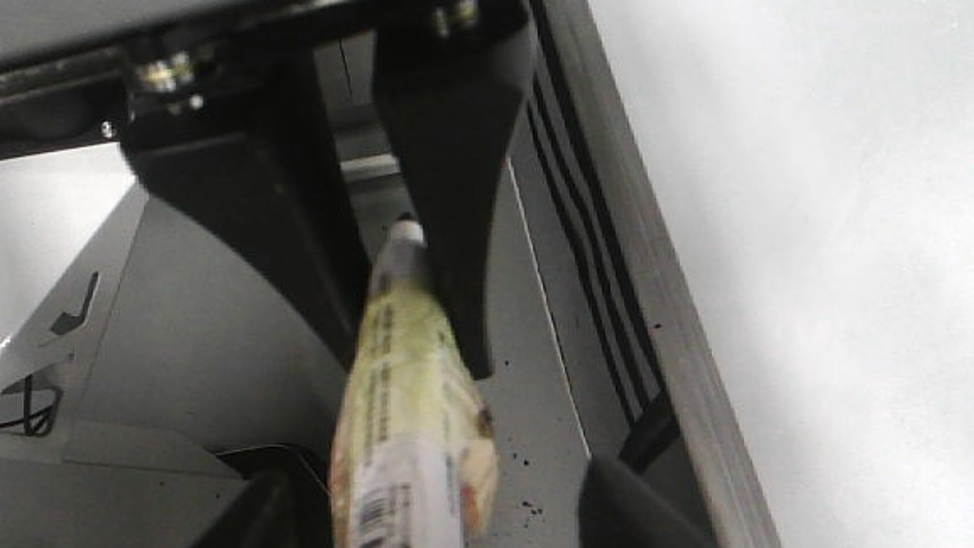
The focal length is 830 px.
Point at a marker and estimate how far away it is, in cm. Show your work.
Position in the image: (401, 405)
Endpoints: (330, 472), (497, 472)
Size in the image = 497 − 330 = 167 px
Actual size ≈ 2.5 cm
Depth = focal length × actual size / size in the image = 830 × 2.5 / 167 = 12.4 cm
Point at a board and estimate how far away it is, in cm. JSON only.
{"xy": [804, 251], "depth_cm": 27.3}
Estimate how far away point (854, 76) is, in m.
0.267
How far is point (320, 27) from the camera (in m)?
0.105
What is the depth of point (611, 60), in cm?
35.0
